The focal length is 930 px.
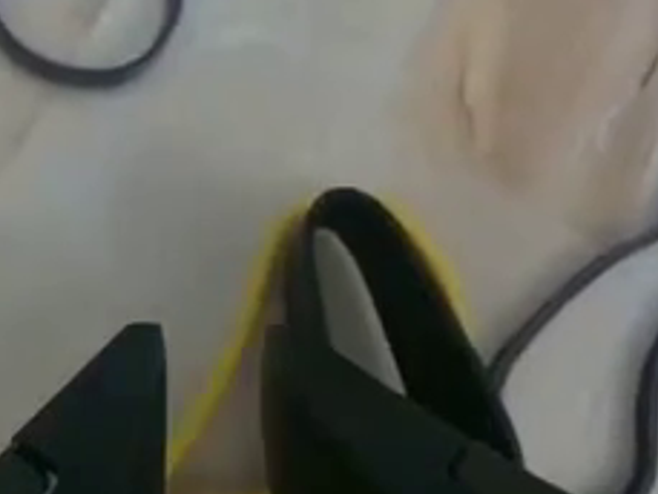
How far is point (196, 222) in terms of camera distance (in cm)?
12.9

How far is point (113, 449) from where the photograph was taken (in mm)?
73

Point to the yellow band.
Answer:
[237,380]

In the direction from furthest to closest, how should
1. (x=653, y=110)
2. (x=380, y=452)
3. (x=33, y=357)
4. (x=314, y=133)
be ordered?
(x=653, y=110) > (x=314, y=133) > (x=33, y=357) > (x=380, y=452)

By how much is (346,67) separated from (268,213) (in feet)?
0.088

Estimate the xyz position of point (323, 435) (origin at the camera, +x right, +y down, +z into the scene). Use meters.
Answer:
(-0.001, 0.016, 0.083)

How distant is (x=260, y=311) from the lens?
5.15 inches

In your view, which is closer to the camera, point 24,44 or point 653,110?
point 24,44

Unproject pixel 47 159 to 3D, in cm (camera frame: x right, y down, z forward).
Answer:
(-3.8, -1.2, 12.2)

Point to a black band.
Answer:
(380, 291)

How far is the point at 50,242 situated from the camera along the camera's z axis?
12.0cm

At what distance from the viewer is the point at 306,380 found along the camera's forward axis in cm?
9.0

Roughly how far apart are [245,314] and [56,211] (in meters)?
0.030

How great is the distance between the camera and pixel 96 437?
74mm

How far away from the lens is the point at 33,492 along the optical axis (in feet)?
0.214

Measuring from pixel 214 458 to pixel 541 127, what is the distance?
7.4 cm

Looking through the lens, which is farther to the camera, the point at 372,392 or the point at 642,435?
the point at 642,435

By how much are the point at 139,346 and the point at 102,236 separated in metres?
0.031

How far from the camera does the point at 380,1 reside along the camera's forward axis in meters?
0.148
